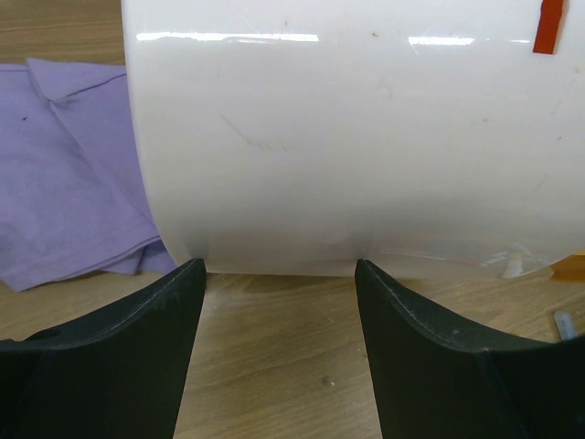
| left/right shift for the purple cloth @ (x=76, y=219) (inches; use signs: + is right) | -6.0 |
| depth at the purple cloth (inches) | 10.2 |
